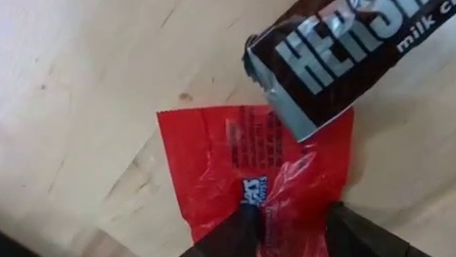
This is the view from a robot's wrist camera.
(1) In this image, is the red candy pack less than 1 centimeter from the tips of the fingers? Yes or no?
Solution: no
